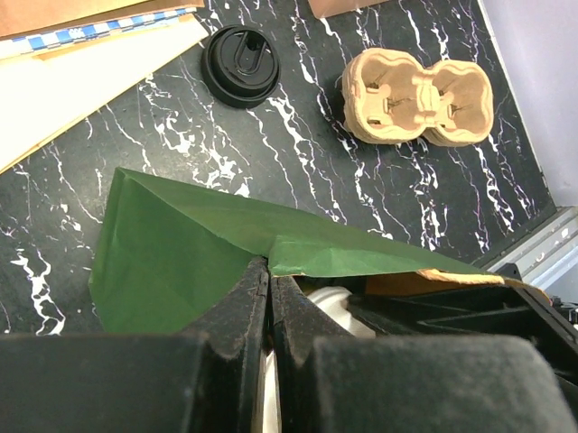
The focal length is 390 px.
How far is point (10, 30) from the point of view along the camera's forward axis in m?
0.323

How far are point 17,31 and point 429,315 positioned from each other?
390mm

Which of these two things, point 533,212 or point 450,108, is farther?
point 533,212

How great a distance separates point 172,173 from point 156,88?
3.61 inches

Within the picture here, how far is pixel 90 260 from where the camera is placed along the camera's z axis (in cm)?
37.5

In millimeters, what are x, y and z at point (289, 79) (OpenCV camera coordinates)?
(0, -167, 477)

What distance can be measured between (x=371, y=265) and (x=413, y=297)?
60mm

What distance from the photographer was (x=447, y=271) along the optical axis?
6.81 inches

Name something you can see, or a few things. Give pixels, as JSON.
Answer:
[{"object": "paper bag", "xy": [170, 244]}]

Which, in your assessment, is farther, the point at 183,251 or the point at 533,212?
the point at 533,212

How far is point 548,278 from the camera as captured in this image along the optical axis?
0.660 metres

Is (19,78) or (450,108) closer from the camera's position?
(19,78)

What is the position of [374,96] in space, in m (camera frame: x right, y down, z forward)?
(0.107, -0.151, 0.498)

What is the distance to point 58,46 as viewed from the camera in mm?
352

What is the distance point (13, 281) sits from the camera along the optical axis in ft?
1.140

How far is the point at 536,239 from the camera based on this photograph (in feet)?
2.144

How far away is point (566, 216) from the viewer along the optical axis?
27.06 inches

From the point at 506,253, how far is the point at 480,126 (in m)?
0.222
